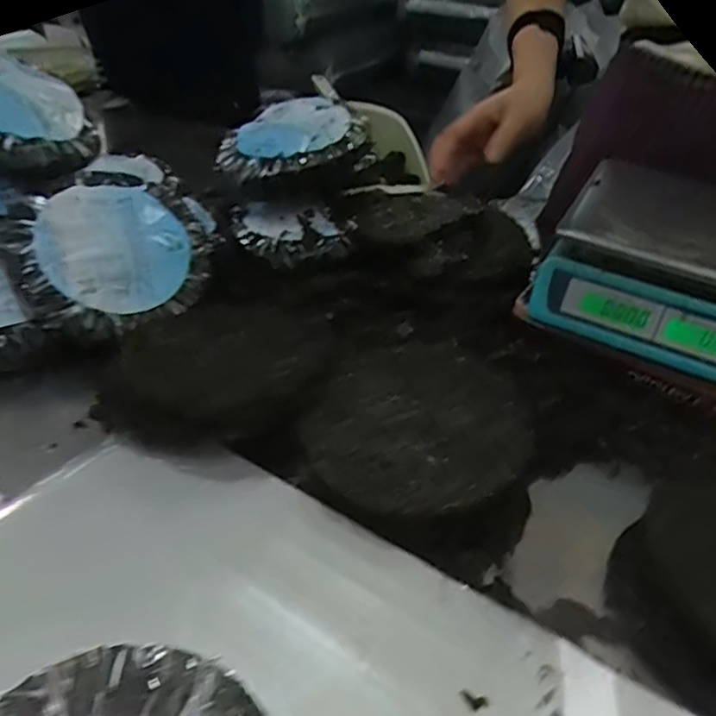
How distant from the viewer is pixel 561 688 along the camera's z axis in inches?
16.42

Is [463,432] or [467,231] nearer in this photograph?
[463,432]

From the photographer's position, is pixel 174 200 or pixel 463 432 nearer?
pixel 463 432

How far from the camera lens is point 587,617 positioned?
48.4cm

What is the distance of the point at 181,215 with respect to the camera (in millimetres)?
730

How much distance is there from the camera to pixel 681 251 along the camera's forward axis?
82.8cm

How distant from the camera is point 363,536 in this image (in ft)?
1.648

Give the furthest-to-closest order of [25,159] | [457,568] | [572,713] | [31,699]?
[25,159]
[457,568]
[572,713]
[31,699]

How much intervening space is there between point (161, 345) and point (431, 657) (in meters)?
0.383

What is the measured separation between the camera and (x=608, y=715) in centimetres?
40.6

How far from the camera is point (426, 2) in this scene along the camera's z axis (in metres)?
2.335

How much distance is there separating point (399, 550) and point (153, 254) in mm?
394

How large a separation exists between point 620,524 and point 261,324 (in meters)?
0.387

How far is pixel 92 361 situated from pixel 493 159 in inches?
17.98

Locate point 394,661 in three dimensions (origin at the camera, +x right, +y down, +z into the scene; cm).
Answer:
(2.4, 20.0, 42.4)

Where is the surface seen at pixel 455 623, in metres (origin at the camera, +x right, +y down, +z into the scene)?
(0.068, 0.183, 0.445)

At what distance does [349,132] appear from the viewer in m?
0.799

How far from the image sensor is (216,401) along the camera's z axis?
53.8 cm

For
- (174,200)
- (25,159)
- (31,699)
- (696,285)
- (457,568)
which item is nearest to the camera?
(31,699)

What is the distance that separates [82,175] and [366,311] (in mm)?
330

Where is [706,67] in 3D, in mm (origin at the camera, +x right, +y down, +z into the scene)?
(393, -327, 725)

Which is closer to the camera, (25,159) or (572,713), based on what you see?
(572,713)

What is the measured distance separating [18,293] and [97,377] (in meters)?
0.133
